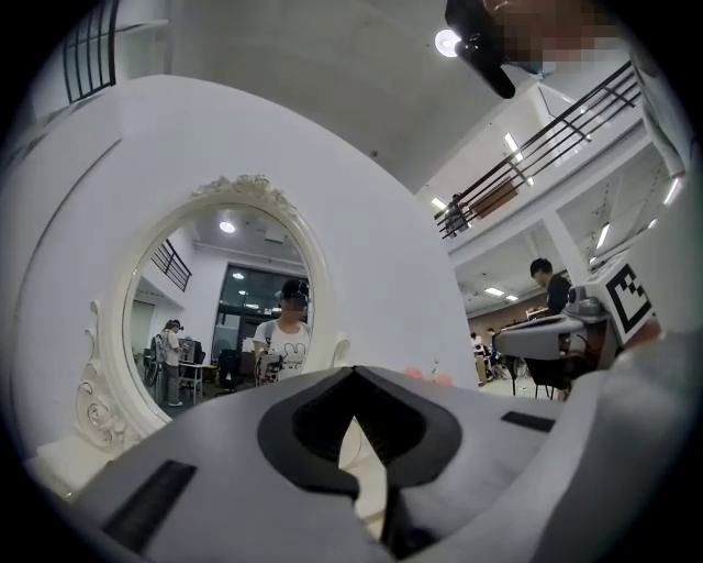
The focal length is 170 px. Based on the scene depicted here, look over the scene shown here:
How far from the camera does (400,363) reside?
456 millimetres

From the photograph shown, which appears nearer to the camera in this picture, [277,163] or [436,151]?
[277,163]

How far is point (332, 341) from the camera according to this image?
359mm

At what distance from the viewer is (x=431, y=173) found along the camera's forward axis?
3.581m

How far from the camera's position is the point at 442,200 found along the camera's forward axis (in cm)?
412.8

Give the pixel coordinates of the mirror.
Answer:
[219,320]

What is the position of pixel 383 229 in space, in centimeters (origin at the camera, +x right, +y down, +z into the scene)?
(13.8, -22.1, 67.7)

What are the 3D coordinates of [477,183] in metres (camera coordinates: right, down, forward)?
(2.421, -1.896, 2.461)

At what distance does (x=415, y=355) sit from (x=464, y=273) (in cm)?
359.4

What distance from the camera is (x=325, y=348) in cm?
34.7

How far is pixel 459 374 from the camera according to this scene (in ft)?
1.948

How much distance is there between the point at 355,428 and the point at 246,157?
2.822 ft

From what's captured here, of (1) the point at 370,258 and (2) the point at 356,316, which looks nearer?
(2) the point at 356,316

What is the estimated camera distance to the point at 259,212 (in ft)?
1.412

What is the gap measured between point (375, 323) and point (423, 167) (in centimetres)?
471.8

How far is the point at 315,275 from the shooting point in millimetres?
414

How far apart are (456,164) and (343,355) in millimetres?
4953

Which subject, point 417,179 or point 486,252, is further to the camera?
point 417,179
